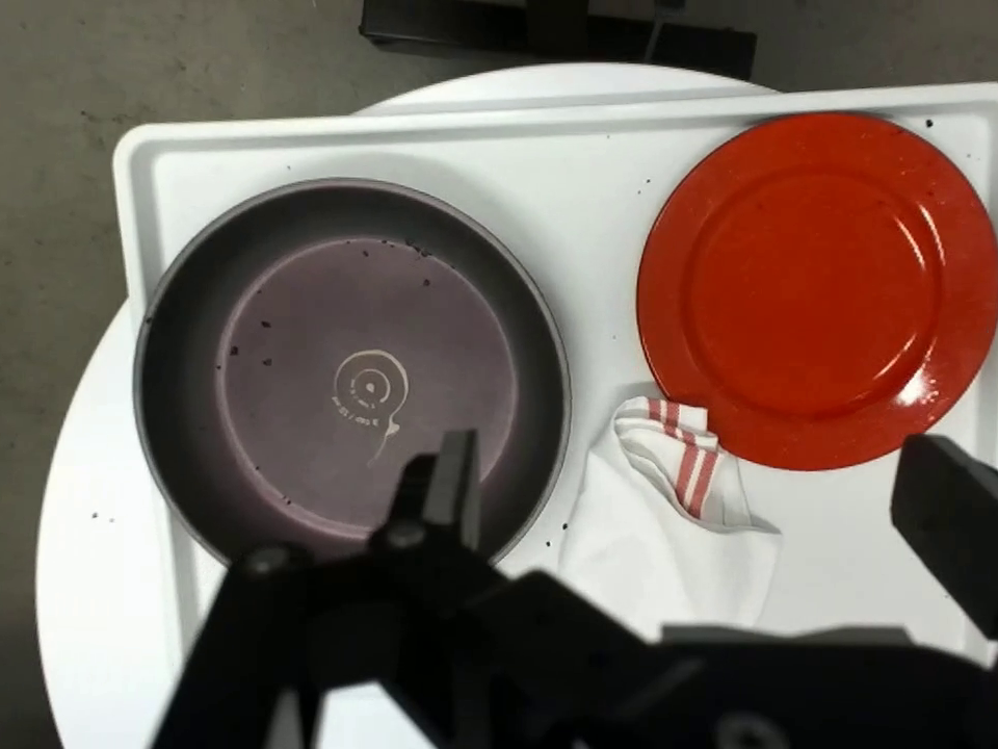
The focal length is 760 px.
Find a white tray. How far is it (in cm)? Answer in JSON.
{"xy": [591, 115], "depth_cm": 54.5}
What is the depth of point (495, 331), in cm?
58.1
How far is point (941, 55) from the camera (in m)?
1.224
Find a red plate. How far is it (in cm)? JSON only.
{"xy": [820, 291], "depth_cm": 56.8}
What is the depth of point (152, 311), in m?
0.532
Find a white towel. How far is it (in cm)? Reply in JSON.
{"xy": [675, 568], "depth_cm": 60.8}
